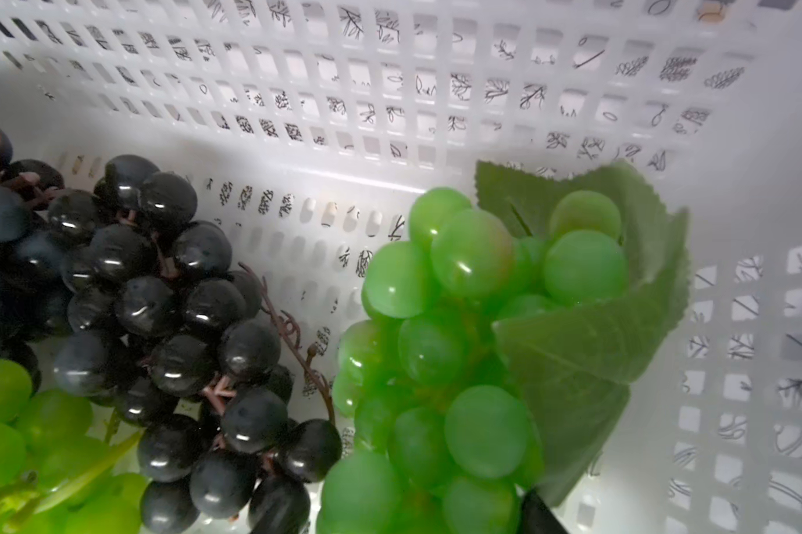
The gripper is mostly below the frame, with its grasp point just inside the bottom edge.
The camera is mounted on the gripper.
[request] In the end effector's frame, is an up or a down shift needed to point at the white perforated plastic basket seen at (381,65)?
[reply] up
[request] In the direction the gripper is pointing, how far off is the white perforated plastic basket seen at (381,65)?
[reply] 7.3 cm
